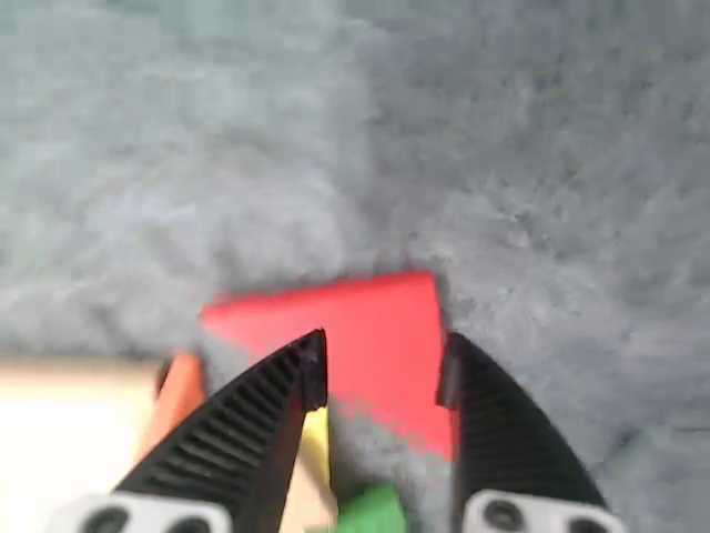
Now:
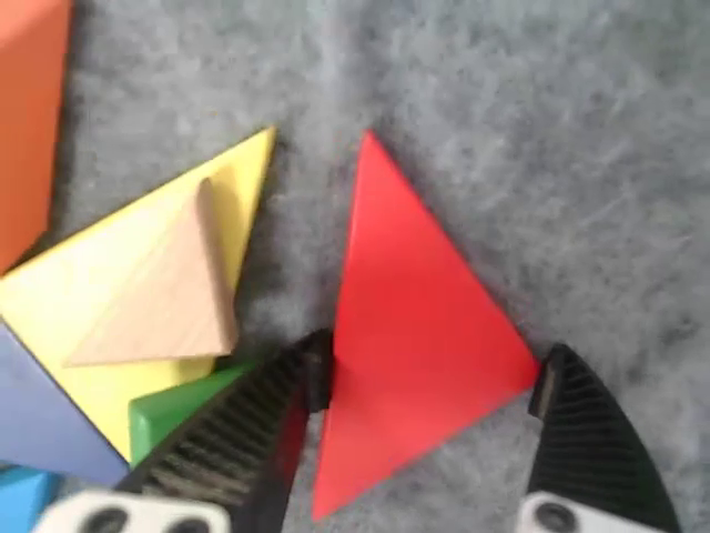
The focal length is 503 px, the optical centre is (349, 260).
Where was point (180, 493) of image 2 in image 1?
on the gripper
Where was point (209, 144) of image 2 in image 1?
hidden
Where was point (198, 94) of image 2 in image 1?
hidden
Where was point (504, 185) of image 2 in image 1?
hidden
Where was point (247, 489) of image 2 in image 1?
on the gripper
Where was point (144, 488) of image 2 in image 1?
on the gripper
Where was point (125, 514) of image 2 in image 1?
on the gripper
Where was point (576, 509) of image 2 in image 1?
on the gripper
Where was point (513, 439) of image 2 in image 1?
hidden
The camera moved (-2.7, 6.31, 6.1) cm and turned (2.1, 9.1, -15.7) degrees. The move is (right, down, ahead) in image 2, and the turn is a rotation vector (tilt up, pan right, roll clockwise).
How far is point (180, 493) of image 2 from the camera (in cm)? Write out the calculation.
Match in image 1: it moves with the camera, so can't triangulate
Depth by eye ≈ 7.9 cm
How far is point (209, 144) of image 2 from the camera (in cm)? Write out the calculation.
Match in image 1: hidden, so can't triangulate
Depth by eye ≈ 10.2 cm
